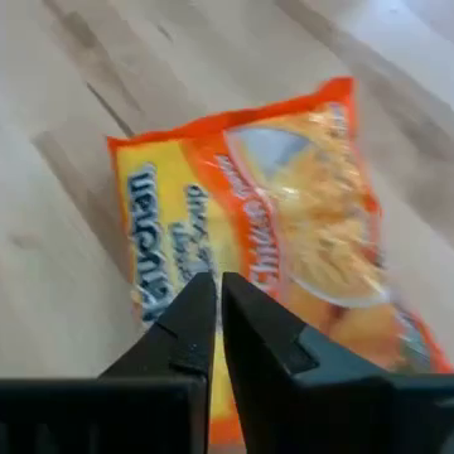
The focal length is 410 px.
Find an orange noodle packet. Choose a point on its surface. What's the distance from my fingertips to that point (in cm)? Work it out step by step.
Where the fingertips would meet: at (225, 293), depth ≈ 10.9 cm
Orange noodle packet: at (247, 197), depth ≈ 17.6 cm
Forward = object depth - fingertip depth = 17.6 - 10.9 = 6.7 cm
Right of the fingertips ≈ 1.6 cm
Down from the fingertips ≈ -3.0 cm
Straight-line distance = sqrt(forward^2 + right^2 + down^2) = sqrt(6.7^2 + 1.6^2 + (-3.0)^2) = 7.5 cm
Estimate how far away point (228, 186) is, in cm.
17.8
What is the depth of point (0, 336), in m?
0.19
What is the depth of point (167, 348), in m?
0.07
